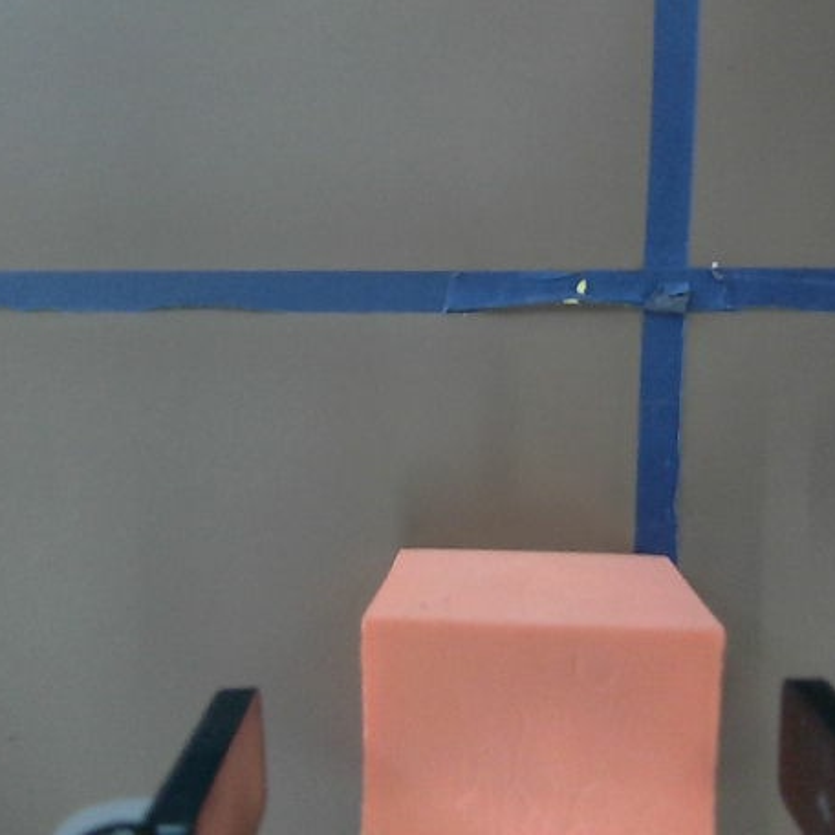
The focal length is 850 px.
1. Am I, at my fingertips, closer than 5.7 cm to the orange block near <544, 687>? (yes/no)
yes
